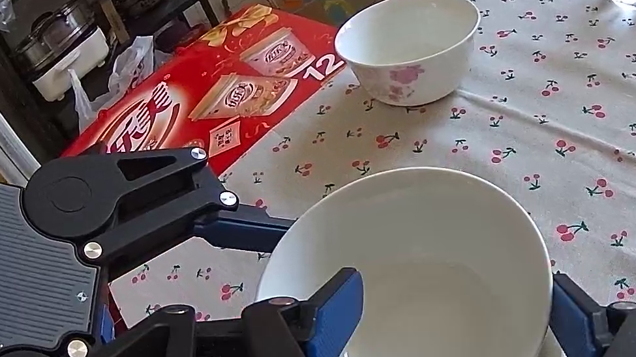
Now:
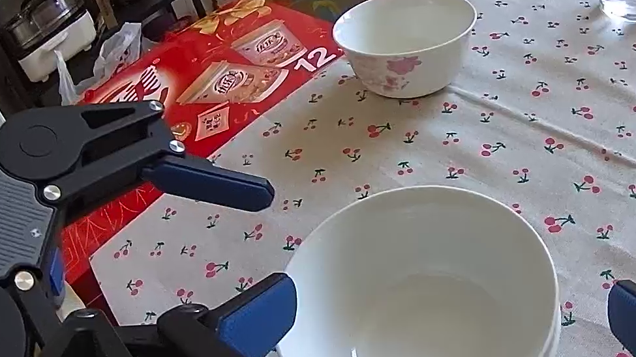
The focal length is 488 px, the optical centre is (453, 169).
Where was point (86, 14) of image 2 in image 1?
[97, 30]
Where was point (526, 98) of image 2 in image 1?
[536, 99]
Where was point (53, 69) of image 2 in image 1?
[68, 87]
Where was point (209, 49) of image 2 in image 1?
[218, 61]
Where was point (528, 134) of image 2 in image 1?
[538, 137]
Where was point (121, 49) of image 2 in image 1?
[134, 64]
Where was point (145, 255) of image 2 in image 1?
[162, 278]
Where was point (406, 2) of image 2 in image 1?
[409, 6]
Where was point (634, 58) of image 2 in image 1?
out of view
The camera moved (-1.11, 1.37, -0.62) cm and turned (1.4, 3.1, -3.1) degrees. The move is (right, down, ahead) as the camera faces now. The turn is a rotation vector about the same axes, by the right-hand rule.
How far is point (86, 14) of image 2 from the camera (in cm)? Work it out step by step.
Same point in image 1: (97, 30)
Lens distortion: too large to triangulate
Depth by eye: about 92.1 cm
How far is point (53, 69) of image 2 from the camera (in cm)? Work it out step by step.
Same point in image 1: (68, 87)
Lens distortion: too large to triangulate
Depth by eye: about 87.5 cm
